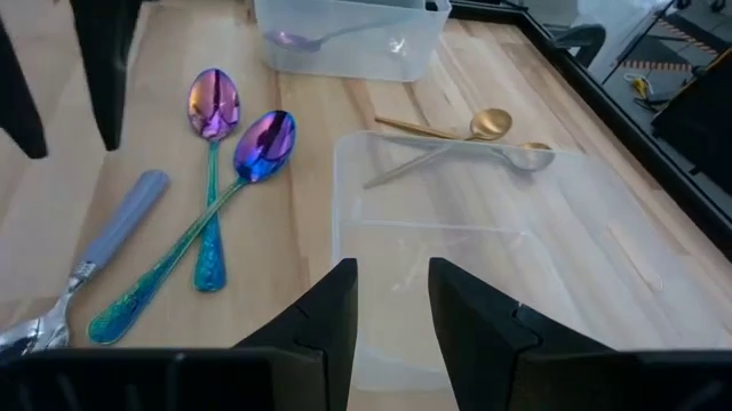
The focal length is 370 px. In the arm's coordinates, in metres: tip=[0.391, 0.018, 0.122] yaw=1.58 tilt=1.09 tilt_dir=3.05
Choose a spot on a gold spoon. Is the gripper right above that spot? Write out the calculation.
Gold spoon: pixel (486, 123)
Where the gripper would land: (339, 394)
Error right in the picture ≈ 0.136 m
Error up in the picture ≈ 0.253 m
Picture right, in the arm's axes = (cos(yaw), sin(yaw)) = (cos(1.58), sin(1.58)) = (-0.009, 1.000)
Picture up, in the arm's axes = (-sin(yaw), cos(yaw)) = (-1.000, -0.009)
Move = error right × picture right + error up × picture up = 0.136 × (-0.009, 1.000) + 0.253 × (-1.000, -0.009) = (-0.254, 0.134) m
Goal = tip + move = (0.391, 0.018) + (-0.254, 0.134) = (0.137, 0.152) m
Length of the move = √((-0.254)² + 0.134²) = 0.287 m
Lined up (within 0.02 m)? 0.287 ≥ 0.02, so no
